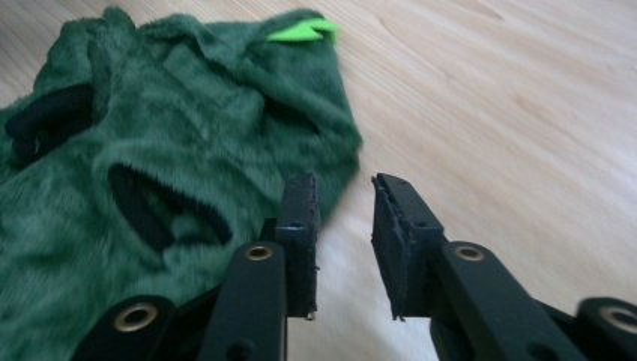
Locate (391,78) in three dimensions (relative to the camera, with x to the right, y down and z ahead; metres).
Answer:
(0.041, -0.056, 0.180)

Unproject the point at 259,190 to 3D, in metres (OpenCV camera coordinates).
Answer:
(-0.023, 0.004, 0.130)

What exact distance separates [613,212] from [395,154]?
0.325 feet

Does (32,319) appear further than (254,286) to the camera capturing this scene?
Yes

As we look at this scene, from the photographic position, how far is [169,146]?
13.1 cm

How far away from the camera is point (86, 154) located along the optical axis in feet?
0.431

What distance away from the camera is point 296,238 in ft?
0.245

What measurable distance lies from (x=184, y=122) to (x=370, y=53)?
0.111 meters

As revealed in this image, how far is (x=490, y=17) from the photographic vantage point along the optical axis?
202 millimetres

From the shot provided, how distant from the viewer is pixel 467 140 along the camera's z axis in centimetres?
16.2

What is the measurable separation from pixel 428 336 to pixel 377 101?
113 millimetres

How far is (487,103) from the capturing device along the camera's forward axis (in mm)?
172

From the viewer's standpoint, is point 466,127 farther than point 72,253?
Yes

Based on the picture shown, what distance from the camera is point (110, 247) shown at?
0.118 meters

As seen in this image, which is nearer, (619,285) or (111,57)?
(619,285)

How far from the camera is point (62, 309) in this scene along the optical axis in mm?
105

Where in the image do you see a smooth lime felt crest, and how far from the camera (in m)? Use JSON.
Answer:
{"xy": [304, 30], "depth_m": 0.173}

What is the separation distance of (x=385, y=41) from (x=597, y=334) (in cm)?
17.6
